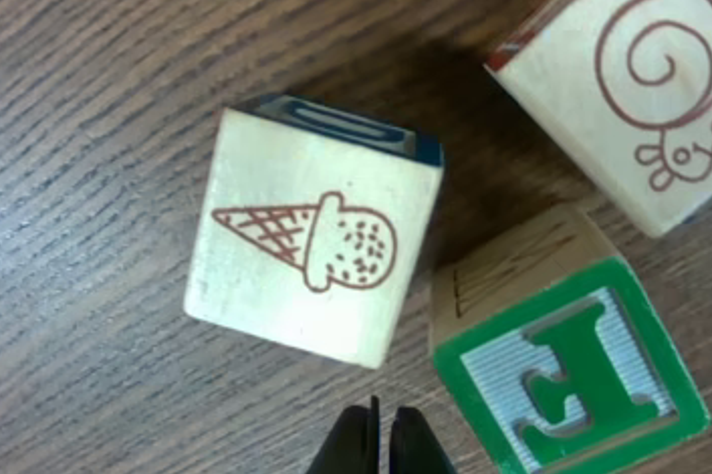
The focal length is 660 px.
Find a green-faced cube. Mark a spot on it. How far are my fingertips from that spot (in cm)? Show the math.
Where the fingertips would meet: at (381, 438), depth ≈ 9.5 cm
Green-faced cube: at (561, 370), depth ≈ 9.0 cm
Forward = object depth - fingertip depth = 9.0 - 9.5 = -0.5 cm
Right of the fingertips ≈ 2.5 cm
Down from the fingertips ≈ -1.1 cm
Distance = sqrt(forward^2 + right^2 + down^2) = sqrt((-0.5)^2 + 2.5^2 + (-1.1)^2) = 2.8 cm
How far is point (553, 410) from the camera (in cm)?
9.0
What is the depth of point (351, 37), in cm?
11.0
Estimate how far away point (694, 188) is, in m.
0.081
